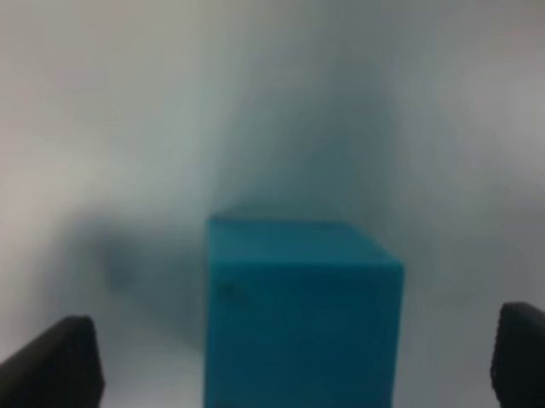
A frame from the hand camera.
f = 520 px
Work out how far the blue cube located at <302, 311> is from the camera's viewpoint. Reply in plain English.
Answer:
I'd estimate 10.1 centimeters.
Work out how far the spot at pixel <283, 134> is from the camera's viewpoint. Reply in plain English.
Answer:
I'd estimate 13.5 centimeters.
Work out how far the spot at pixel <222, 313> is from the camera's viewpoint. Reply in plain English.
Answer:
I'd estimate 9.9 centimeters.
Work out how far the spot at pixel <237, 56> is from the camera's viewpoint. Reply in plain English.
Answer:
I'd estimate 13.0 centimeters.
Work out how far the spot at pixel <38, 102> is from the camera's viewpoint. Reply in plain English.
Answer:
I'd estimate 12.6 centimeters.
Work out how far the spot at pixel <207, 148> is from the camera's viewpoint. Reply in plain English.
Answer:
I'd estimate 13.3 centimeters.
